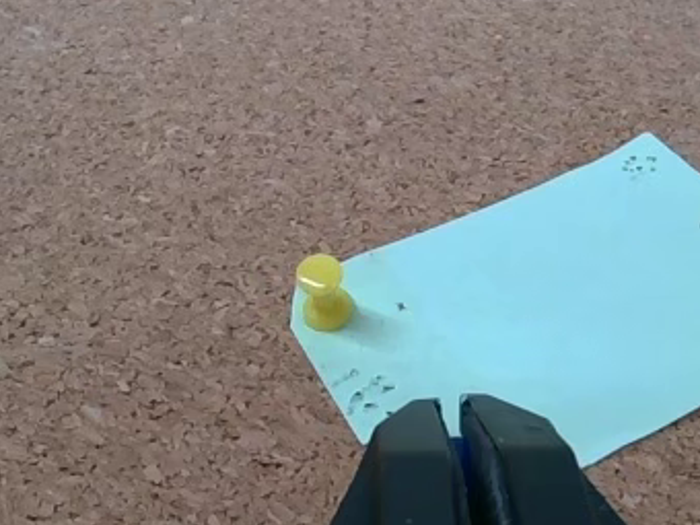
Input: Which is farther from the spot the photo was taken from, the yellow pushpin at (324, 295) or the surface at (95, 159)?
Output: The surface at (95, 159)
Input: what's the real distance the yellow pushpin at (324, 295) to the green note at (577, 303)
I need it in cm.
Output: 4.0 cm
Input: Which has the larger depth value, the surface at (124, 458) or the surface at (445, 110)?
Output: The surface at (445, 110)
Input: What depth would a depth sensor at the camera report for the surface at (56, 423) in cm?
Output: 11.3 cm
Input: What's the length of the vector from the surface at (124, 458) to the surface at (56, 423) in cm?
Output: 1.2 cm
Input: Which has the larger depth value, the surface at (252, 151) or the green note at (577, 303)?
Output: The surface at (252, 151)
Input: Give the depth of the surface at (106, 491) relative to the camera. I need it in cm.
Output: 10.4 cm
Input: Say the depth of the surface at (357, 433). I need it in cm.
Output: 10.9 cm
